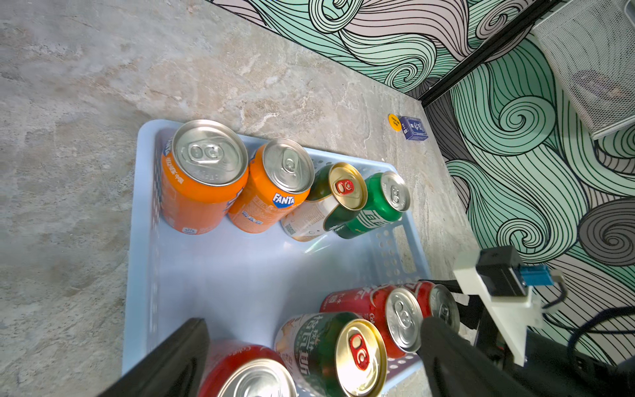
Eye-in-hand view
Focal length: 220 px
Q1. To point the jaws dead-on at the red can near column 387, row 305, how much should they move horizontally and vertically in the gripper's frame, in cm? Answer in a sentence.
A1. The sideways and vertical offset from the gripper's axis to the red can near column 387, row 305 is 7.0 centimeters to the right and 9.0 centimeters down.

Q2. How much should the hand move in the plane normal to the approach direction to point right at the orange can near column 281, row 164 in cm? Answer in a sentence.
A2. Aiming the tool tip at the orange can near column 281, row 164 without moving forward requires 2.9 centimeters to the left and 2.5 centimeters up.

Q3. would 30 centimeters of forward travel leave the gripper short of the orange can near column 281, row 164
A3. nope

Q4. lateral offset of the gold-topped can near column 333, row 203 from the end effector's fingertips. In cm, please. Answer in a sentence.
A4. The TCP must translate sideways to align with the gold-topped can near column 333, row 203, by 2.1 centimeters to the right.

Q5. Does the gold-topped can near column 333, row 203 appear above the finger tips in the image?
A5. Yep.

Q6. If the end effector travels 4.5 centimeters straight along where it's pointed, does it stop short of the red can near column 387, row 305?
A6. yep

